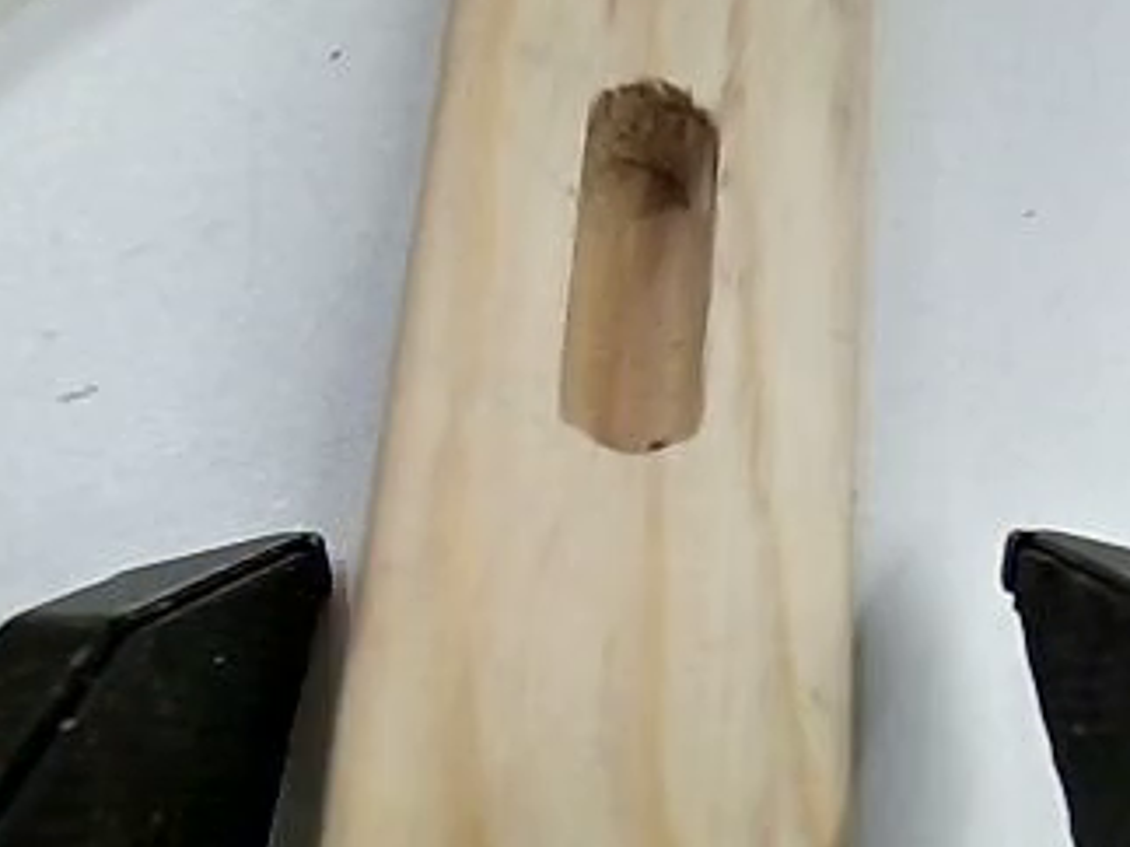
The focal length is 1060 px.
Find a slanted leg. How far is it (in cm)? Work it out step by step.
Position in the image: (634, 470)
Edges: (386, 429), (855, 440)
Size in pixels = √((855 − 386)² + (440 − 429)²) = 469 px
Physical size ≈ 3.6 cm
Depth = focal length × physical size / size in pixels = 1060 × 3.6 / 469 = 8.1 cm
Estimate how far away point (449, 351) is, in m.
0.082
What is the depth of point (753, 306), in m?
0.086
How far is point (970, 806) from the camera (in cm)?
10.2
